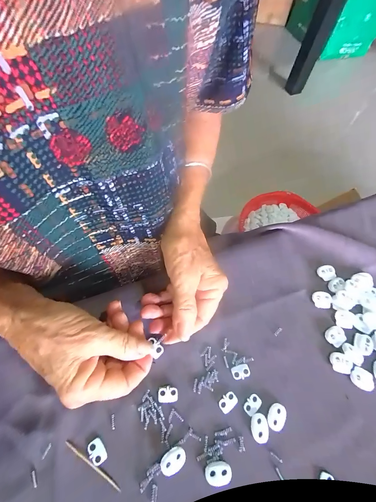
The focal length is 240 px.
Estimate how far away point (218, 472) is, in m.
0.20
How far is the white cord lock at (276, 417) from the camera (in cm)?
22.8
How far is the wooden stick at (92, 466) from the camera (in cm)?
20.4
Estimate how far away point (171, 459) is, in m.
0.20
